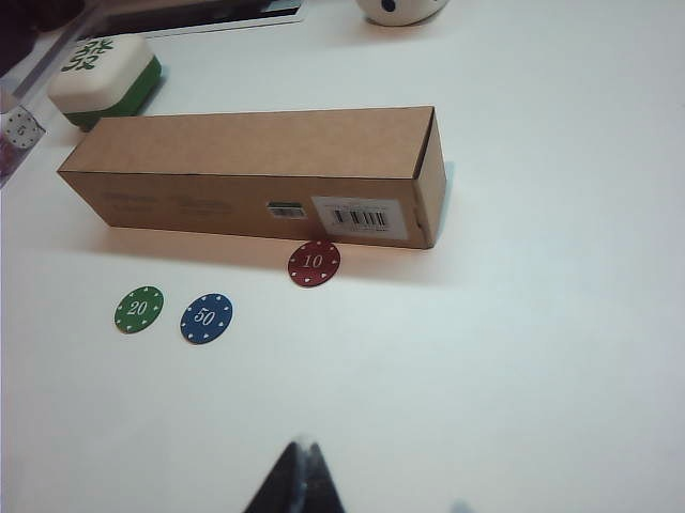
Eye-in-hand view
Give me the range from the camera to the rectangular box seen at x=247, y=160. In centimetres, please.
The depth is 32.8cm.
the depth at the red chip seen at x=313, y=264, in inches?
It's roughly 13.6in from the lens.
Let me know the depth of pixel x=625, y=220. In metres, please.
Pixel x=625, y=220 sits about 0.302m away.
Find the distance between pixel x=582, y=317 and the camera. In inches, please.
I'd say 10.8in.
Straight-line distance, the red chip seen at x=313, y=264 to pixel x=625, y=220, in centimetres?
Around 20.3cm.
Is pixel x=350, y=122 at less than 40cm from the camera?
Yes
